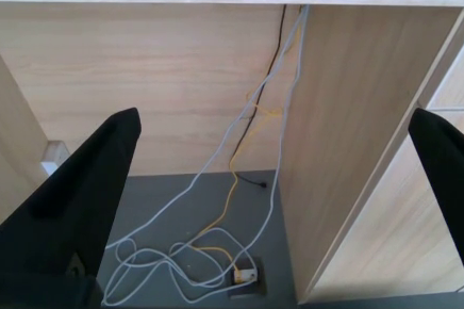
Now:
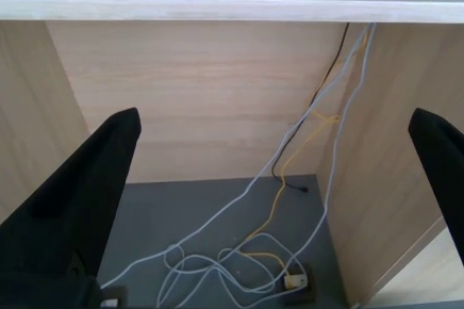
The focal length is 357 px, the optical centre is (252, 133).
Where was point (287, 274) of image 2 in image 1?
[236, 268]
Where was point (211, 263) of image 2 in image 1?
[161, 257]
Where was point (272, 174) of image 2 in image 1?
[229, 169]
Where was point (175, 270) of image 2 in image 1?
[125, 263]
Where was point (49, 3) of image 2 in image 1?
out of view
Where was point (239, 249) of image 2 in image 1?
[192, 244]
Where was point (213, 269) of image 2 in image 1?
[163, 262]
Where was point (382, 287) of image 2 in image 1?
[317, 281]
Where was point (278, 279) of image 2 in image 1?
[226, 273]
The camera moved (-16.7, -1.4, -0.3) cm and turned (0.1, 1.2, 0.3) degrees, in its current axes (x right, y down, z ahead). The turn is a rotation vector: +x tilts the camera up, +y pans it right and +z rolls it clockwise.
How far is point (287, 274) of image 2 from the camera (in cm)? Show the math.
In image 1: (236, 268)
Lens distortion: small
Corrected for the turn = (236, 268) rotated by (-0.1, -1.2, -0.3) degrees = (229, 269)
Disparity in x = 229 - 287 = -58 px
Pixels from centre = 229 - 252 = -23 px
Depth = (focal length · move right - pixels from centre · move ahead) / disparity = (357 · (-16.7) - (-23) · (-0.3)) / (-58) = (-5961.9 - 6.9) / (-58) = -5968.8 / (-58) = 102.9 cm
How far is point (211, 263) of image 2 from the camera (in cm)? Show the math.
In image 1: (161, 257)
Lens distortion: small
Corrected for the turn = (161, 257) rotated by (-0.1, -1.2, -0.3) degrees = (154, 259)
Disparity in x = 154 - 211 = -57 px
Pixels from centre = 154 - 252 = -98 px
Depth = (focal length · move right - pixels from centre · move ahead) / disparity = (357 · (-16.7) - (-98) · (-0.3)) / (-57) = (-5961.9 - 29.4) / (-57) = -5991.3 / (-57) = 105.1 cm
